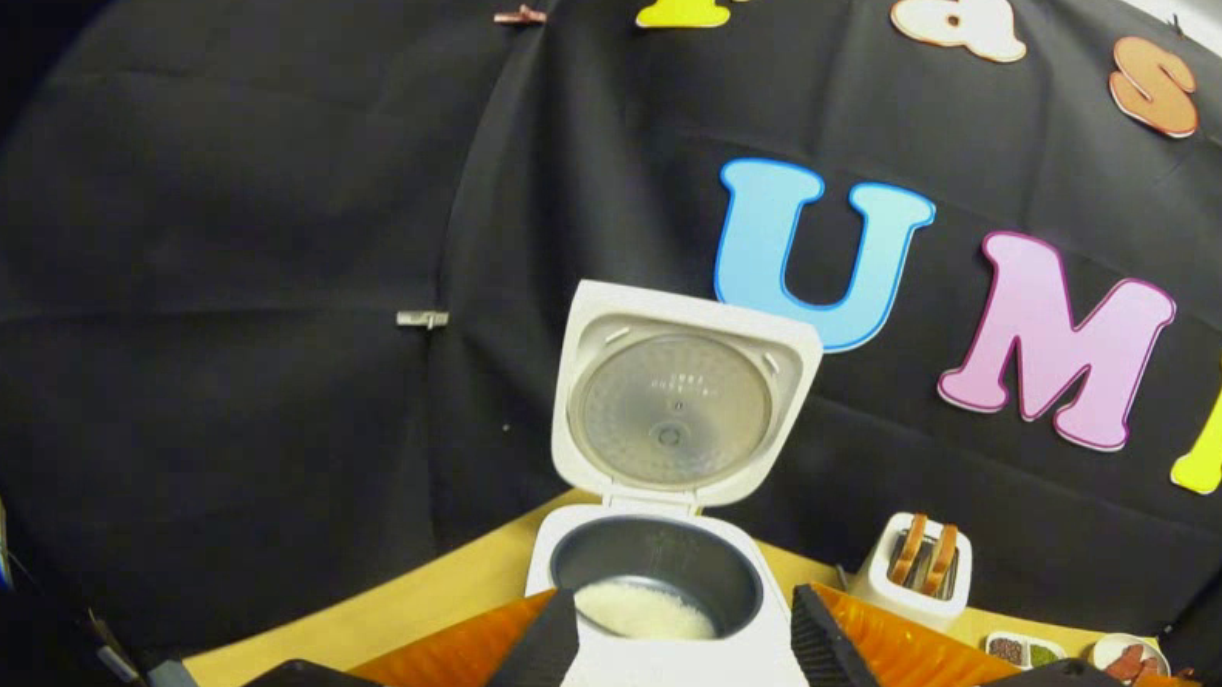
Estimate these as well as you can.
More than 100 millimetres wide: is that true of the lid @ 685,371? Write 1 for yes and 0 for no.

1

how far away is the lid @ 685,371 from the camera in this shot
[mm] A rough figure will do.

465 millimetres

